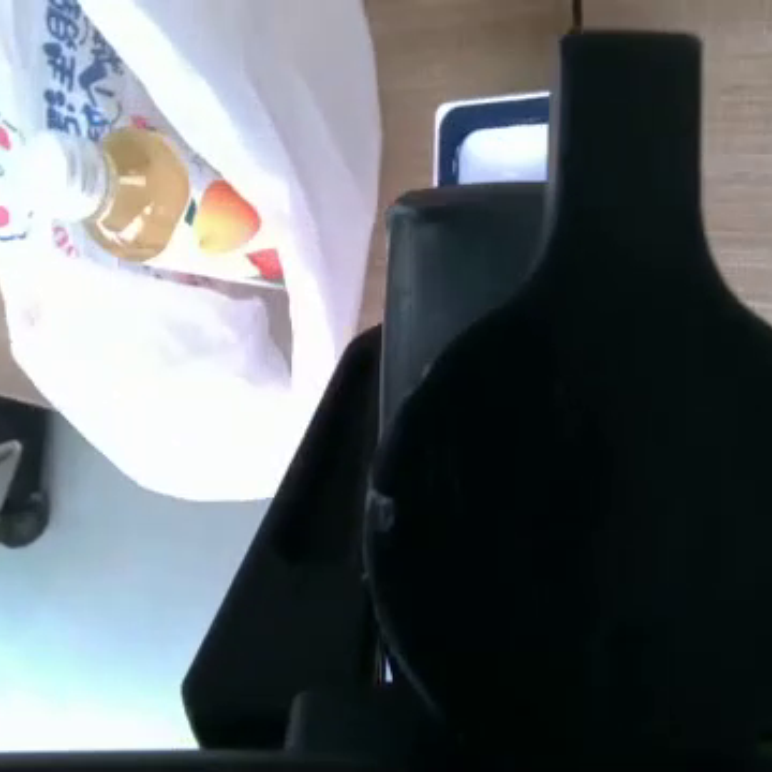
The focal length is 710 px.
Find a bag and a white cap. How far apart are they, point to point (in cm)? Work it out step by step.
Bag: pixel (157, 352), depth ≈ 40.3 cm
White cap: pixel (67, 179), depth ≈ 31.8 cm
Gap in the image plane ≈ 7.6 cm
Depth gap = 40.3 − 31.8 = 8.5 cm
Total distance = √(gap in the image plane² + depth gap²) = √(7.6² + 8.5²) = 11.4 cm
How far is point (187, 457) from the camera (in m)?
0.38
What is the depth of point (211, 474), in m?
0.37
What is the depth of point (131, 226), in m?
0.35
